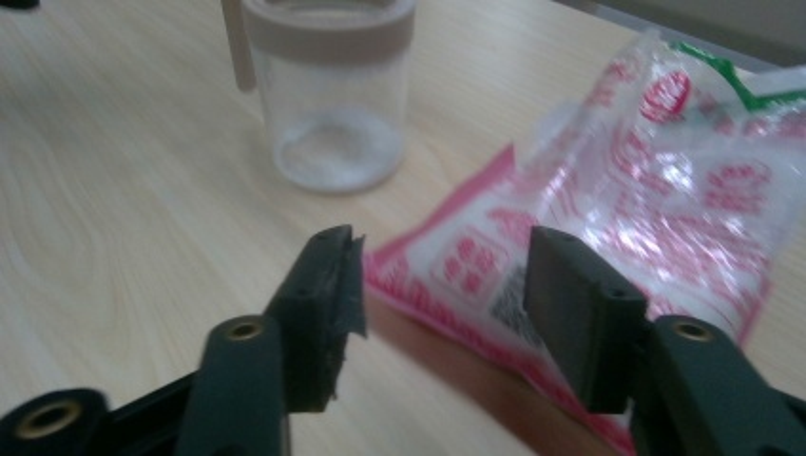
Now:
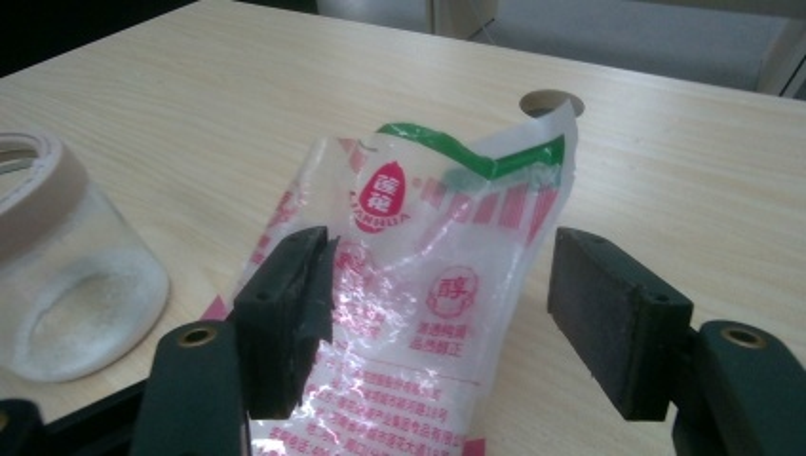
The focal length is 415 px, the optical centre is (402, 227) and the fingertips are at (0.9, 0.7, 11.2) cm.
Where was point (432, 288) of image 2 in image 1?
[713, 171]
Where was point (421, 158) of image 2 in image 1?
[704, 75]
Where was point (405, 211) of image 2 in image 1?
[683, 114]
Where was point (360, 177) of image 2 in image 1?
[656, 74]
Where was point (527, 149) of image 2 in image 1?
[790, 90]
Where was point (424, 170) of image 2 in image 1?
[705, 85]
